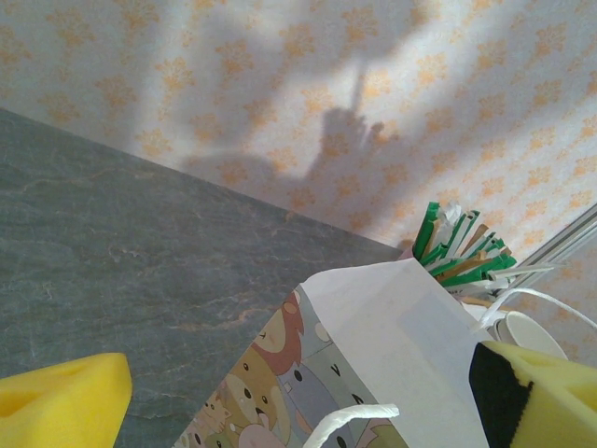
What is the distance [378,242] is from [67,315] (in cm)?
61.8

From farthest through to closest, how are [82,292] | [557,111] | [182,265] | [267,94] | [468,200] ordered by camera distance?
[468,200]
[557,111]
[267,94]
[182,265]
[82,292]

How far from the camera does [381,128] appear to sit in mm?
646

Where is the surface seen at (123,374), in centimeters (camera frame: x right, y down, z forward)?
(-4.3, 3.8, 9.3)

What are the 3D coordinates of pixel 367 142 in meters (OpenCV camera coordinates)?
(0.132, -0.149, 0.661)

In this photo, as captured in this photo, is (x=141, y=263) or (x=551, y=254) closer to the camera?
(x=141, y=263)

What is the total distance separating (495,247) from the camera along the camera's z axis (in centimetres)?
52.3

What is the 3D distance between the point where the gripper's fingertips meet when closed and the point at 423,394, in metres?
0.108

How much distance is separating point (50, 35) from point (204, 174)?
293mm

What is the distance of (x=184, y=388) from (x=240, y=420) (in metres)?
0.181

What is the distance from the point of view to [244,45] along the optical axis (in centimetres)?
53.4

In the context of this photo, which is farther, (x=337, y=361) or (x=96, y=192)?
(x=96, y=192)

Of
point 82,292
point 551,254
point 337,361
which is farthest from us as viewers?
point 551,254

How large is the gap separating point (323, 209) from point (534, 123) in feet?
1.381

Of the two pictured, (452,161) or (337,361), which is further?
(452,161)

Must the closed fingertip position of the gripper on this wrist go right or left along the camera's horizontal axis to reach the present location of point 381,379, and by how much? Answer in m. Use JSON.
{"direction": "right", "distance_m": 0.039}

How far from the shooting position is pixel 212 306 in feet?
1.577

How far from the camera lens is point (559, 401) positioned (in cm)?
6.2

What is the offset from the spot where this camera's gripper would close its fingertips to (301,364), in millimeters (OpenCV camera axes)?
(3, 35, 90)

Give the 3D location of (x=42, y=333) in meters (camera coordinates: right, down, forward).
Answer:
(-0.248, 0.107, 0.358)

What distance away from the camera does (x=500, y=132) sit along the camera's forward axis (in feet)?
2.216

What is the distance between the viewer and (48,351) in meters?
0.350

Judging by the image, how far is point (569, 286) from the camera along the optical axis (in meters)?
0.842

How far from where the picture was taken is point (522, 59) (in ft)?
1.933

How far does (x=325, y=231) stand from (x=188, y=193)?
0.280m

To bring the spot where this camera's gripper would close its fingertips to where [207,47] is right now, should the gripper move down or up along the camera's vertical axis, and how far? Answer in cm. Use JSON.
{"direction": "up", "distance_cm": 29.4}

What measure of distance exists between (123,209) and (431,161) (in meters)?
0.549
